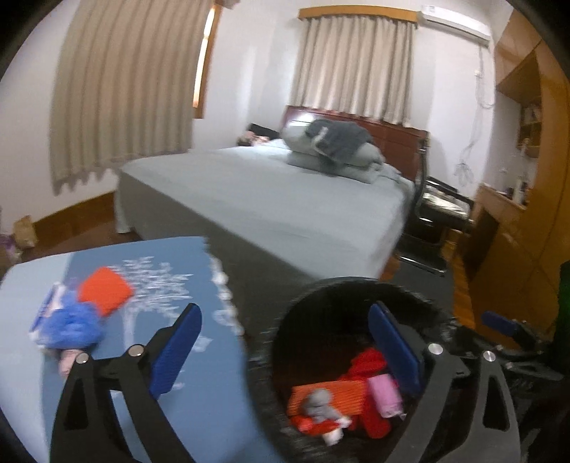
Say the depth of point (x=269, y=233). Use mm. 624 millimetres.
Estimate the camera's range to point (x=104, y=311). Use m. 0.225 metres.
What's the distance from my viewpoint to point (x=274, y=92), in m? 2.488 metres.
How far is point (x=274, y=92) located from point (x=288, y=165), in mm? 1766 millimetres.
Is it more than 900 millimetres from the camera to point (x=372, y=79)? Yes.
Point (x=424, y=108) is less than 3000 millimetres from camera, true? Yes.
